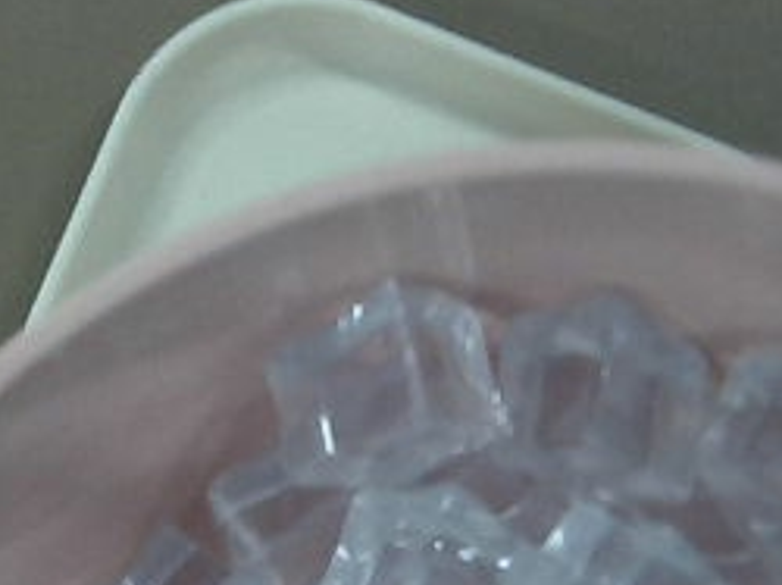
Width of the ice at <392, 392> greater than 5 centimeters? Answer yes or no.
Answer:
no
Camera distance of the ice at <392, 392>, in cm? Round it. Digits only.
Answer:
20
